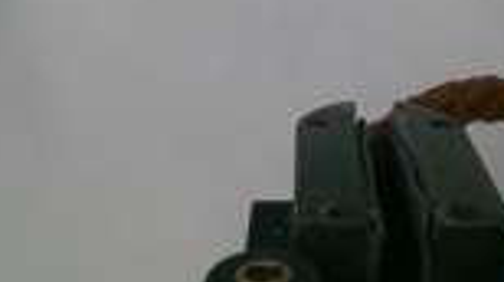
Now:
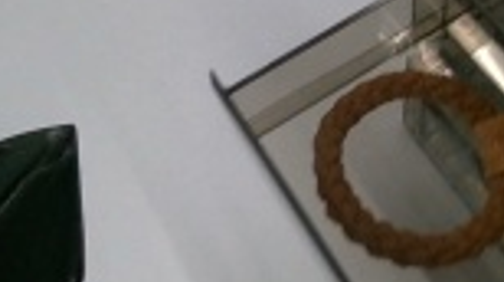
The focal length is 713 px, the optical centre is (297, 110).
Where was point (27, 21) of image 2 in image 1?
out of view
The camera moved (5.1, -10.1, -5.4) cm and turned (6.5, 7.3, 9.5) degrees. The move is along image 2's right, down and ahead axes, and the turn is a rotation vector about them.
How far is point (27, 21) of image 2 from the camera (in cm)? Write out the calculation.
Match in image 1: out of view, so can't triangulate
Estimated depth ≈ 31.9 cm
